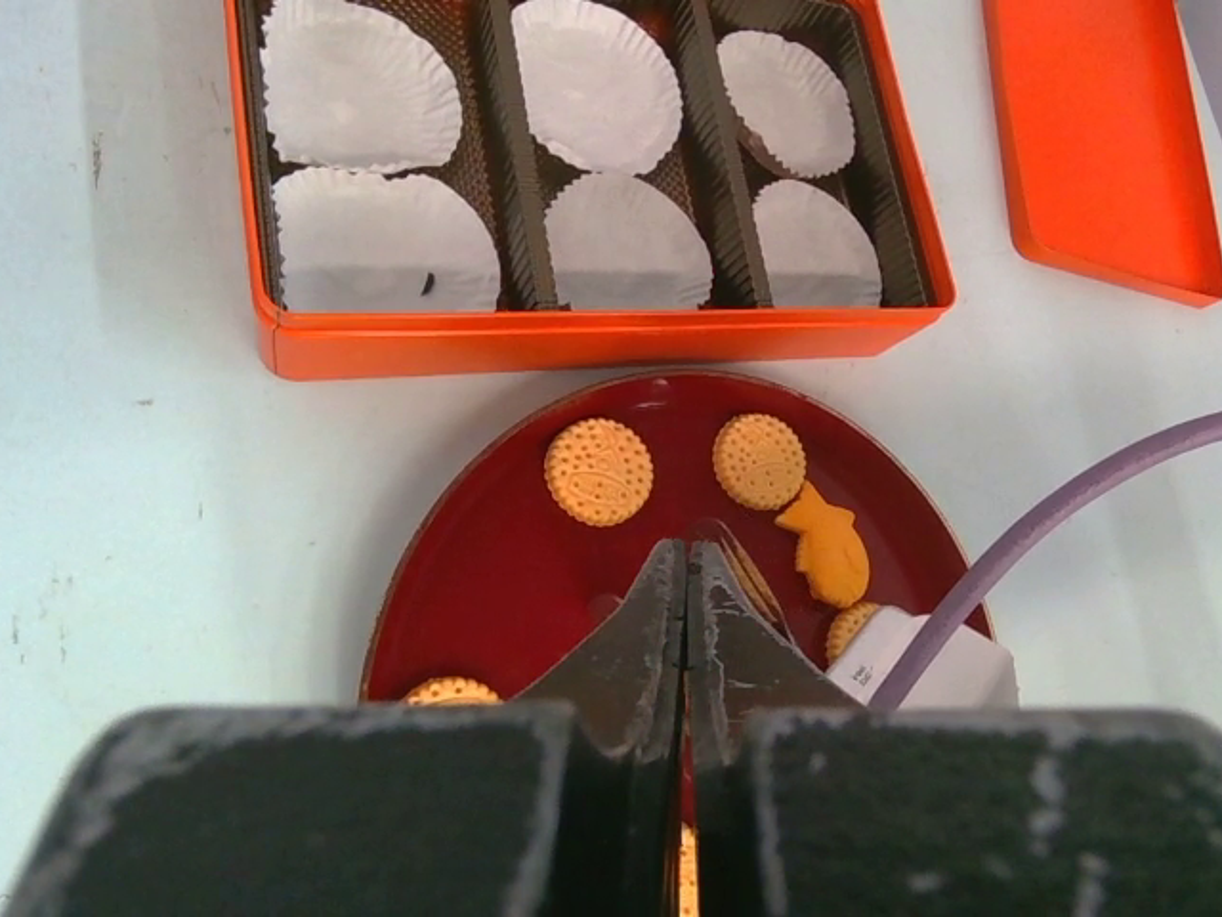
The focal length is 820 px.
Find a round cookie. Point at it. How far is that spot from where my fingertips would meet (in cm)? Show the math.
Where the fingertips would meet: at (688, 560), depth ≈ 14.9 cm
Round cookie: at (600, 467), depth ≈ 36.1 cm
Ahead = object depth - fingertip depth = 36.1 - 14.9 = 21.2 cm
Right of the fingertips ≈ -4.1 cm
Down from the fingertips ≈ -1.6 cm
Straight-line distance = sqrt(ahead^2 + right^2 + down^2) = sqrt(21.2^2 + (-4.1)^2 + (-1.6)^2) = 21.7 cm
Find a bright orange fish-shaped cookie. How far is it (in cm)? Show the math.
Position in the image: (831, 554)
Edge pixels: (802, 490), (854, 605)
Size in pixels = sqrt((854 - 802)^2 + (605 - 490)^2) = 126 px
Real size ≈ 6.1 cm
Depth = focal length * real size / size in pixels = 820 * 6.1 / 126 = 39.7 cm
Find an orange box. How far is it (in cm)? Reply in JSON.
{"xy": [319, 344], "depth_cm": 29.8}
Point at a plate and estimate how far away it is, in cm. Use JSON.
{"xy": [510, 574], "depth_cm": 34.2}
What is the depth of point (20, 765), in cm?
26.5
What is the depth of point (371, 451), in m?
0.34
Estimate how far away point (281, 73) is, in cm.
34.5
